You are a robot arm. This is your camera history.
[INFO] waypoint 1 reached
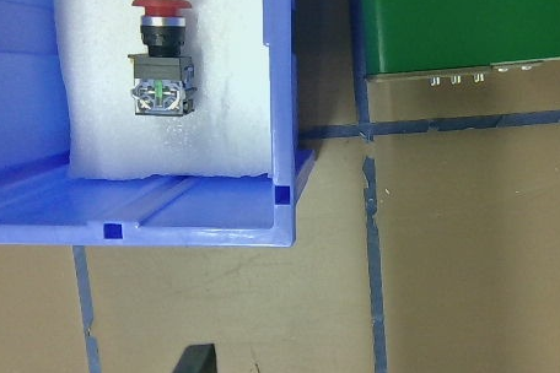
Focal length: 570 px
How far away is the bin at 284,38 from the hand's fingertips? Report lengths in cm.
Close to 18.6 cm.
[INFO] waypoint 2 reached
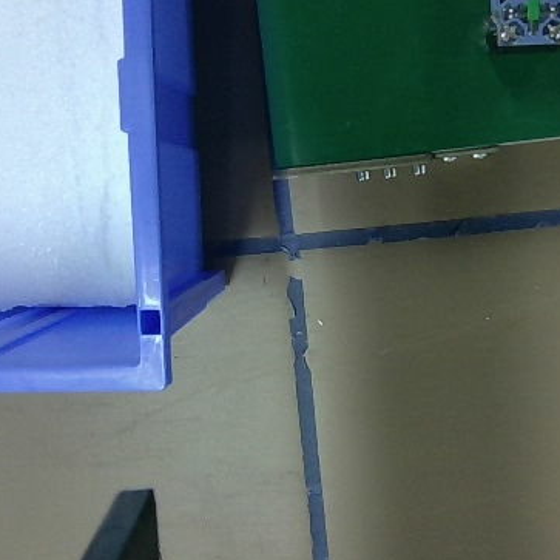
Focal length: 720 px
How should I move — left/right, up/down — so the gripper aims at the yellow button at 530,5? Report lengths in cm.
I'd say 8.7 cm right and 15.0 cm up.
